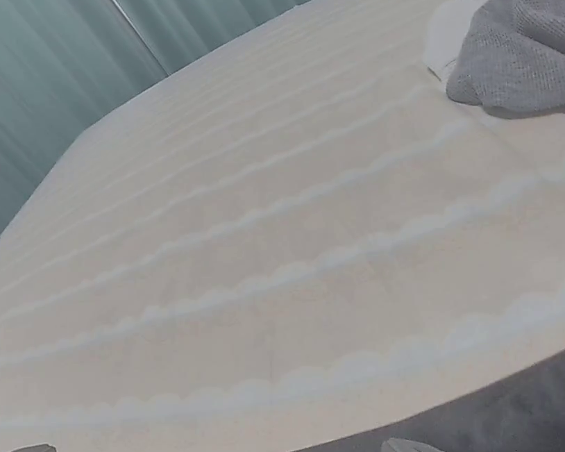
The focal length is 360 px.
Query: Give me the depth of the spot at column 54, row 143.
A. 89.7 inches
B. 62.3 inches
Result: B.
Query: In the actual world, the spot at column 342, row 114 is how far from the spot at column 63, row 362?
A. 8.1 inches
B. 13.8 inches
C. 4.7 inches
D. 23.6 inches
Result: B.
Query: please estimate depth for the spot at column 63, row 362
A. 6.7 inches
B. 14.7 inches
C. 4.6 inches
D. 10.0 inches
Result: D.
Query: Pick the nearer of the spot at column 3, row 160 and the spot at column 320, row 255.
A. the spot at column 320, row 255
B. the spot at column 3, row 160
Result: A.
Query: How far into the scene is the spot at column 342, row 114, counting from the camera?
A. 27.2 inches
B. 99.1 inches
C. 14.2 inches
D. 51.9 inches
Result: C.
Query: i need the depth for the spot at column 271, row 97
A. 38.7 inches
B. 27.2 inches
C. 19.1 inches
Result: C.
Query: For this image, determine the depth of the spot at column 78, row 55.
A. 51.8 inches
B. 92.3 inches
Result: A.
